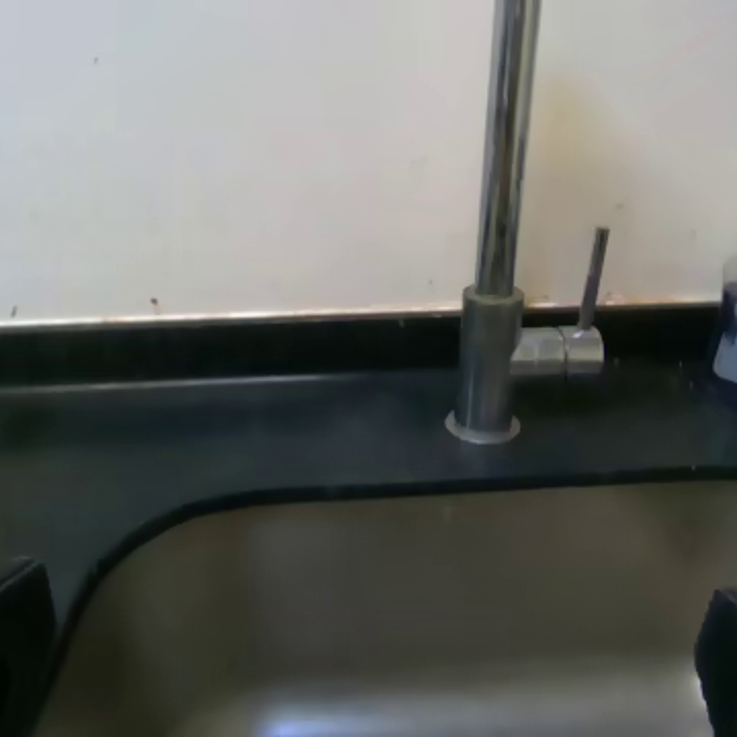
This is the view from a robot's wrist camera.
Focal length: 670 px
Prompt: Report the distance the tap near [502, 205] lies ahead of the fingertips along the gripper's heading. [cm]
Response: Approximately 30.4 centimeters

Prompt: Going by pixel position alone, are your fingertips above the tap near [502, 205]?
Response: No

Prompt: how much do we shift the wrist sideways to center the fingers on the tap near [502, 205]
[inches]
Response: 2.5 inches to the right

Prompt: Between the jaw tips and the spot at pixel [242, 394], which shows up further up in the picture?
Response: The spot at pixel [242, 394]

